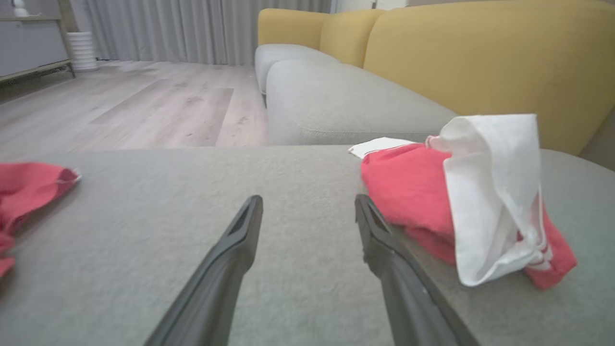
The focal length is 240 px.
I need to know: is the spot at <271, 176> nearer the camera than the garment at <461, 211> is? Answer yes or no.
no
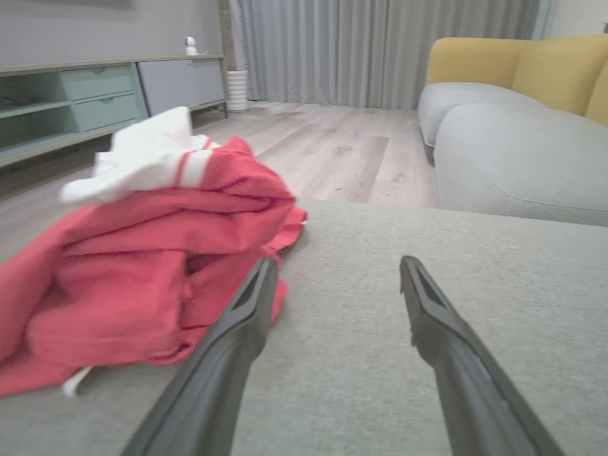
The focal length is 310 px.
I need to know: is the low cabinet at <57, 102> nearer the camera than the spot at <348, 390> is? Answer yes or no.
no
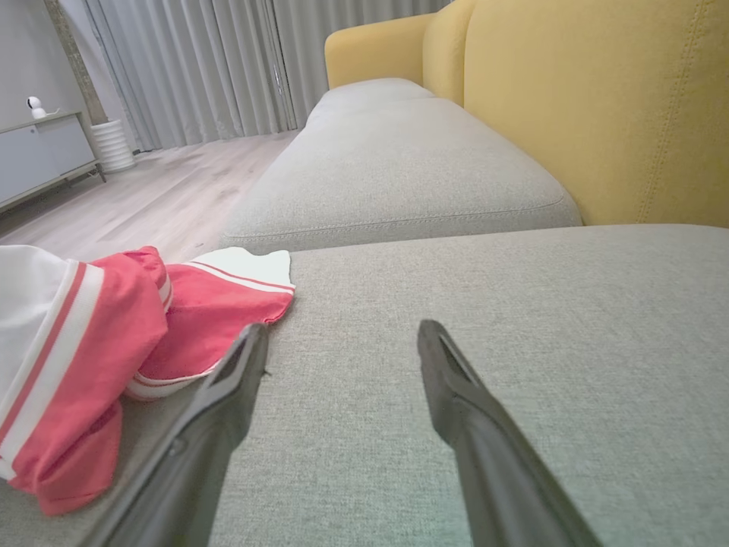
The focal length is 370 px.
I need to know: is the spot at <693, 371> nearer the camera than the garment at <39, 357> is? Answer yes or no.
no
